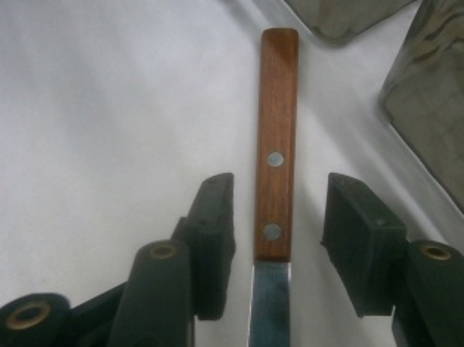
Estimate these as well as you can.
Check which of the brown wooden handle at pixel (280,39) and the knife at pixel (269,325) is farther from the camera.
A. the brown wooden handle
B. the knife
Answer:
A
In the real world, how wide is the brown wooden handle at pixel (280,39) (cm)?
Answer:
1.3 cm
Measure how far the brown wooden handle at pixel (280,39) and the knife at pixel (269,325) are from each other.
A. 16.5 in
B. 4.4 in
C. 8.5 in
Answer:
B
